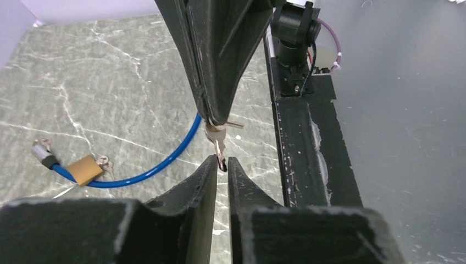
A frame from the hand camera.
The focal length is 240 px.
<question>Counting pixel columns from the left edge, does the key @ (216, 135) sit in a lower-numbered column than the rectangular brass padlock?</question>
<answer>No</answer>
<question>If a tool sits on the left side of the rectangular brass padlock in the camera's view and pushes it sideways, will the rectangular brass padlock move away from the gripper?</question>
<answer>No</answer>
